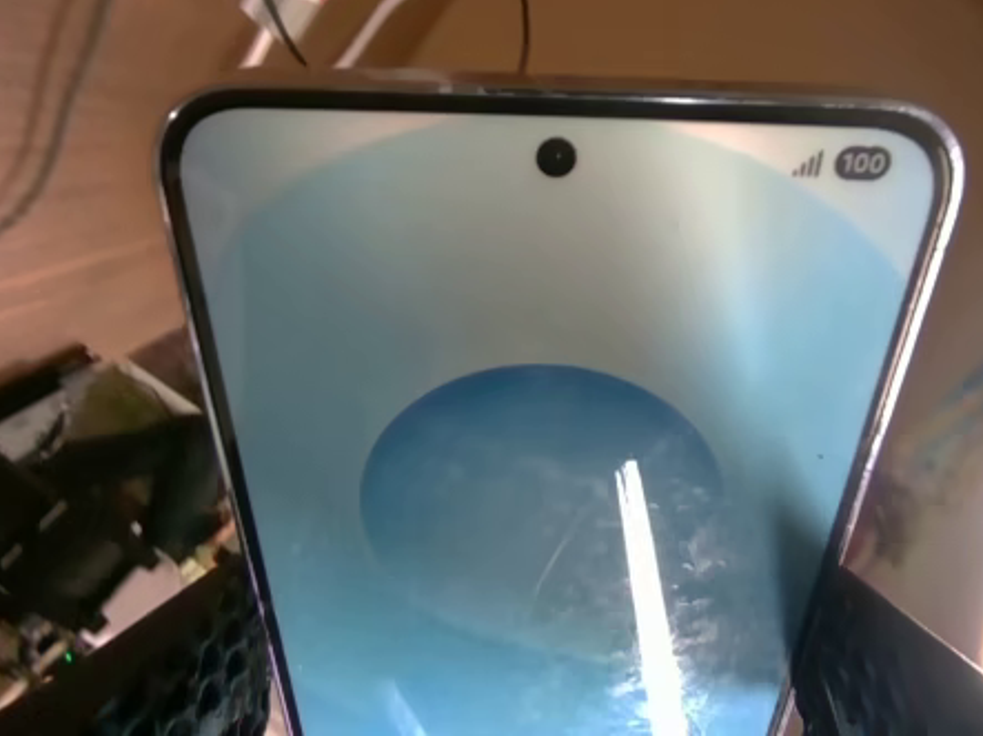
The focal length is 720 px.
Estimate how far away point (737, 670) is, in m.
0.094
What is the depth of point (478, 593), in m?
0.089
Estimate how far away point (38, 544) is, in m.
0.466
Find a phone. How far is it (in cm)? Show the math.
Pixel: (560, 295)
Opposite edges: (209, 407), (888, 407)
Apparent size = 888 - 209 = 679 px
Actual size ≈ 7.3 cm
Depth = focal length × actual size / apparent size = 720 × 7.3 / 679 = 7.7 cm
